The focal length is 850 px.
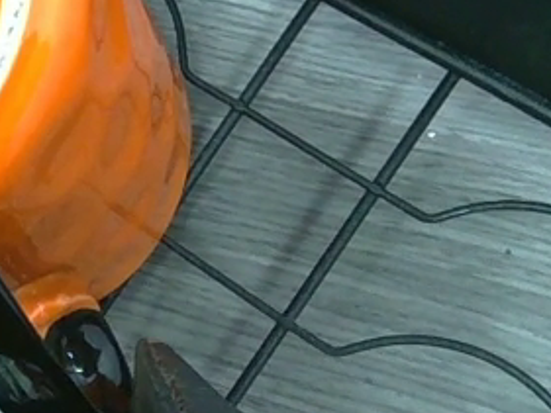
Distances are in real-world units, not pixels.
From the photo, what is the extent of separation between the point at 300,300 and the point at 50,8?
99 mm

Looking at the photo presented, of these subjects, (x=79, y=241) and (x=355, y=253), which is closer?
(x=79, y=241)

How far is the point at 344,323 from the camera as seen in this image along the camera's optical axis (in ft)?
0.703

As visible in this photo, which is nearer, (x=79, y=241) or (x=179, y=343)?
(x=79, y=241)

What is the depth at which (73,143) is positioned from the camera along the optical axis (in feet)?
0.428

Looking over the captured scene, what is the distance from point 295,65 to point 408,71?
28 mm

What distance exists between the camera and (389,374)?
212 mm

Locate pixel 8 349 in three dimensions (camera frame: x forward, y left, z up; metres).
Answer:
(0.124, 0.040, -0.022)

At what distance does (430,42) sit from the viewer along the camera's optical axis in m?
0.200

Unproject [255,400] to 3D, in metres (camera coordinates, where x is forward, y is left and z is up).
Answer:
(0.211, 0.005, -0.048)

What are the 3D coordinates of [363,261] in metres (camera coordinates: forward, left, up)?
(0.217, -0.020, -0.014)

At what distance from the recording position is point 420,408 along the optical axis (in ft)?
0.688

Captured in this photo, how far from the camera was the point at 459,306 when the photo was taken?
8.44 inches

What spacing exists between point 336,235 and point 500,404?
2.17 inches

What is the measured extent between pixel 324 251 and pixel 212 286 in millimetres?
29

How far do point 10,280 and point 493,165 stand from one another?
0.125 m

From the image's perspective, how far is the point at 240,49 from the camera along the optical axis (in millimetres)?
219

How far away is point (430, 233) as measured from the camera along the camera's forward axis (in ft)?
0.716

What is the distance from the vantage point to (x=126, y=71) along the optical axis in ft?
0.465

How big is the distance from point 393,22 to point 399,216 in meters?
0.047
